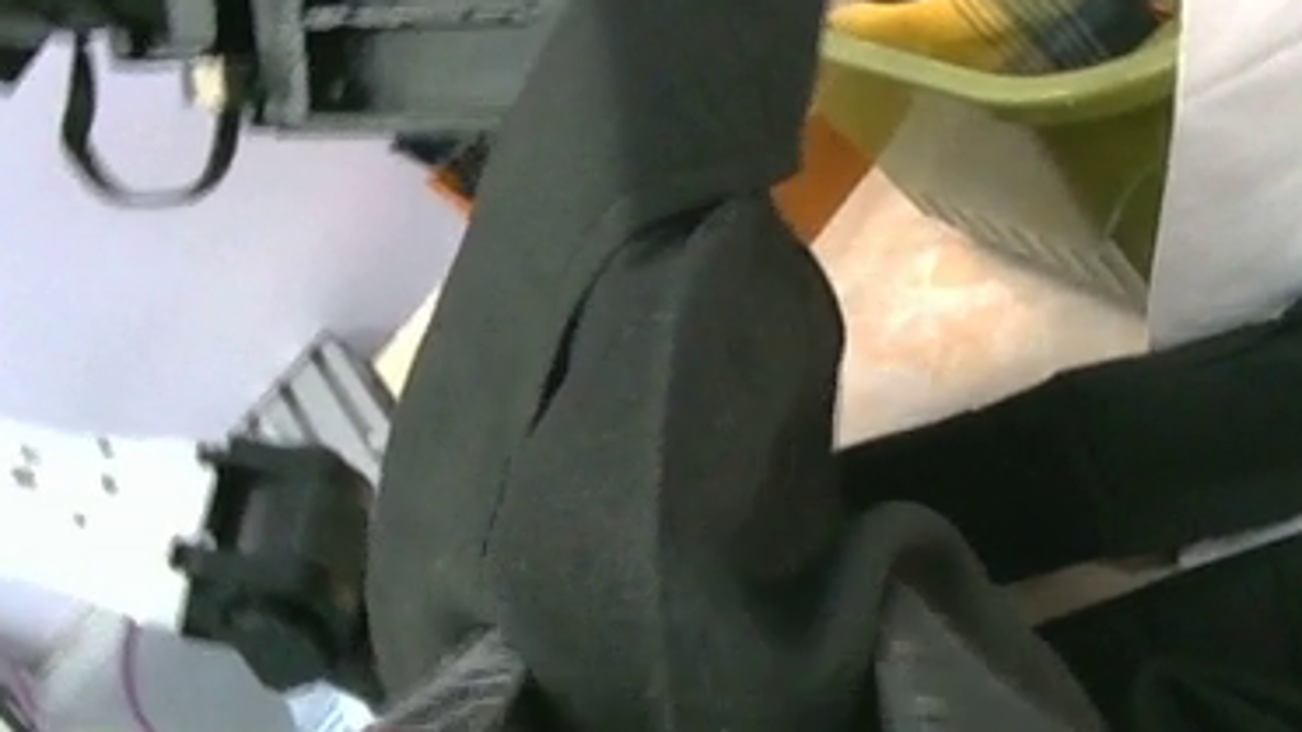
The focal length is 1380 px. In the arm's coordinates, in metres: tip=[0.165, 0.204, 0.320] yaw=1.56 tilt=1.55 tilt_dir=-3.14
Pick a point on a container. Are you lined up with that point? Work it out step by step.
Container: at (1048, 162)
Going straight down, the gripper lands at: (728, 586)
Offset right in the picture ≈ -0.005 m (as if seen from straight overhead; perspective puts the point's pixel right of the landing spot)
Offset up in the picture ≈ 0.232 m
Picture right, in the arm's axes = (cos(yaw), sin(yaw)) = (cos(1.56), sin(1.56)) = (0.011, 1.000)
Picture up, in the arm's axes = (-sin(yaw), cos(yaw)) = (-1.000, 0.011)
Move = offset right · picture right + offset up · picture up = -0.005 · (0.011, 1.000) + 0.232 · (-1.000, 0.011) = (-0.232, -0.002) m
New position = tip + move = (0.165, 0.204) + (-0.232, -0.002) = (-0.067, 0.202) m
Distance to move = √((-0.232)² + (-0.002)²) = 0.232 m
Lined up (within 0.02 m)? 0.232 ≥ 0.02, so no
